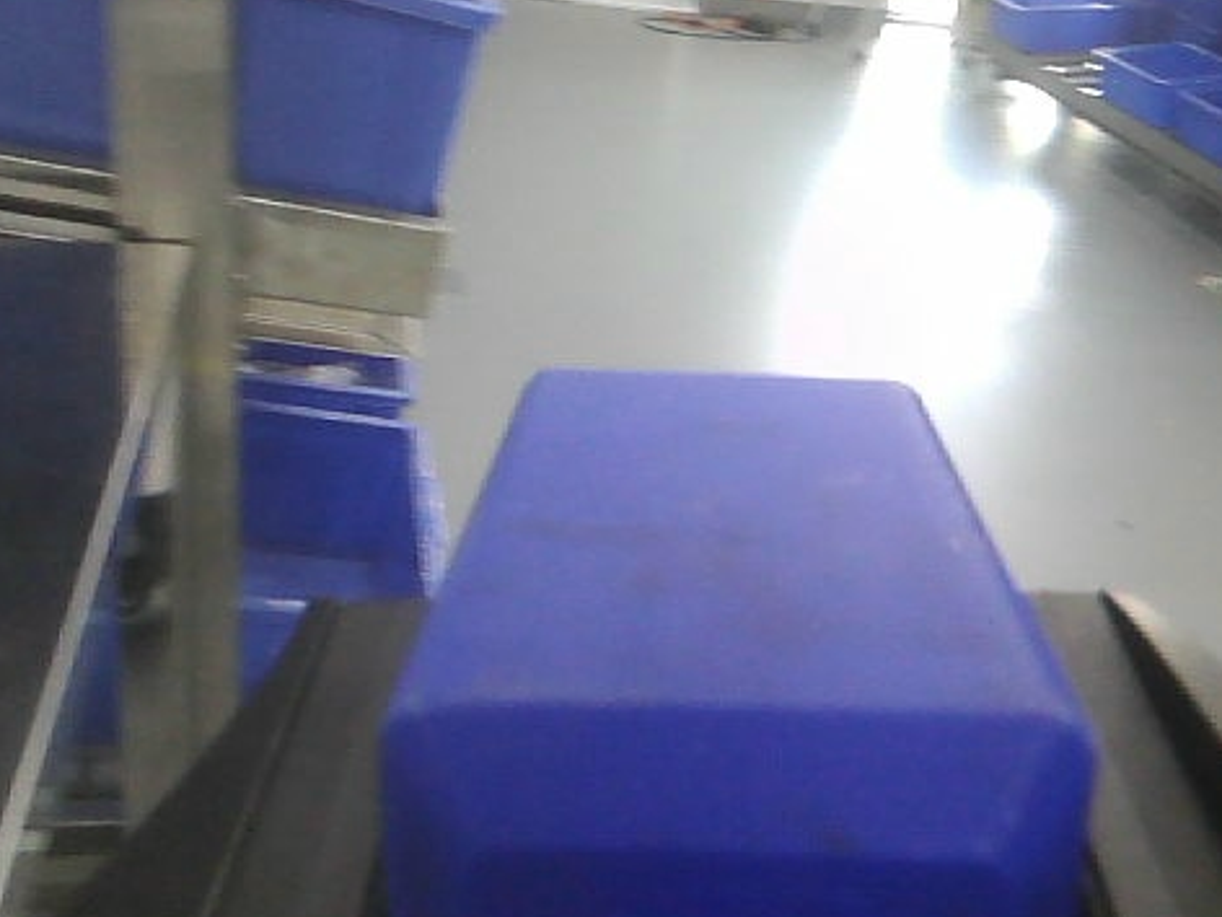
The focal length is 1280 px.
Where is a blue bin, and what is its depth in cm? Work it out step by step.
Position in the image: (739, 726)
Edges: (399, 685), (1067, 685)
Size in the image = 1067 - 399 = 668 px
Real size ≈ 3.8 cm
Distance from the camera = focal length * real size / size in the image = 1280 * 3.8 / 668 = 7.3 cm
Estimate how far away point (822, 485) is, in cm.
10.0
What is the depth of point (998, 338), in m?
2.78
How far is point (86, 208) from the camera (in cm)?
73.9
